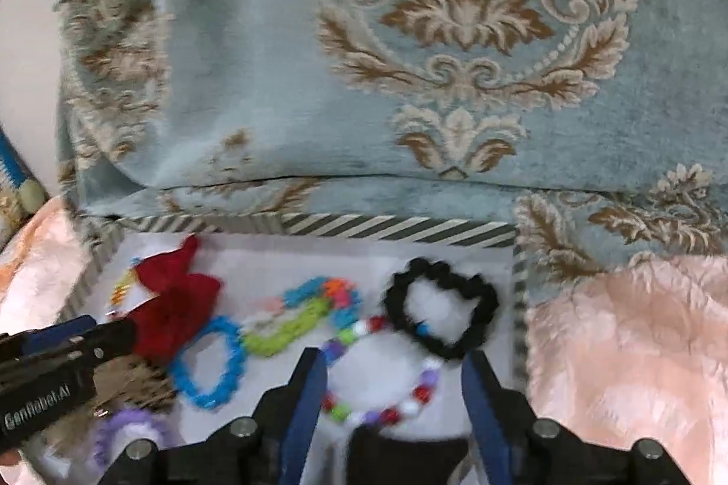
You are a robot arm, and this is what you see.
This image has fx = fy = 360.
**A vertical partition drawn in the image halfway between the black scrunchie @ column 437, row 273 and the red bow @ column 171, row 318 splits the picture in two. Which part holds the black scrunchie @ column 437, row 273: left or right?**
Right

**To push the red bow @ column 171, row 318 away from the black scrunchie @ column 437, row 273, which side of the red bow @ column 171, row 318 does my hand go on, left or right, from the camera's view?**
Right

